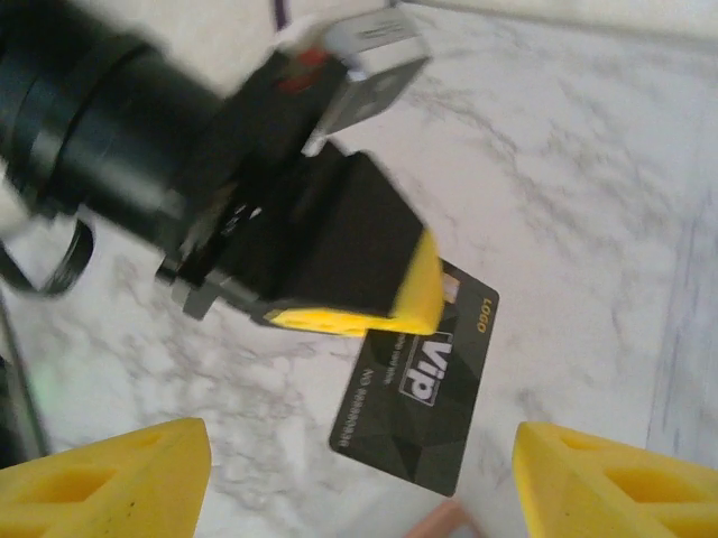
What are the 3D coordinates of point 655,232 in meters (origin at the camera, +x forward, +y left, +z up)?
(0.330, -0.224, 0.030)

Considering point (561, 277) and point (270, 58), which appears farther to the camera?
point (561, 277)

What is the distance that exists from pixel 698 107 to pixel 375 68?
40.4 cm

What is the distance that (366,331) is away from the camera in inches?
6.28

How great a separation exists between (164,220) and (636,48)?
582mm

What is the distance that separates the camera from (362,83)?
0.543 ft

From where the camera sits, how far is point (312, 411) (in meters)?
0.299

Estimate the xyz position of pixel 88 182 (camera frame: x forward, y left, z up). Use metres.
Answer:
(0.121, 0.075, 0.025)

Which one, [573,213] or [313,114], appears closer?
[313,114]

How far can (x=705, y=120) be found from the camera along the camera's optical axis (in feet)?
1.293

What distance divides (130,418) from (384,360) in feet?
0.845

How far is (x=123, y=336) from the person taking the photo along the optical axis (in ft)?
1.256

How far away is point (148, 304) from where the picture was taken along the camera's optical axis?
1.319ft

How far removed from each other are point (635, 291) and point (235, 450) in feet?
0.962

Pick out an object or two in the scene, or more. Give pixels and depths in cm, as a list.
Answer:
- black credit card (421, 382): 16.4 cm

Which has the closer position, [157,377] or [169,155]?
[169,155]

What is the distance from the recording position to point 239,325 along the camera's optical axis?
1.188ft

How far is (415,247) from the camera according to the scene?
149 millimetres
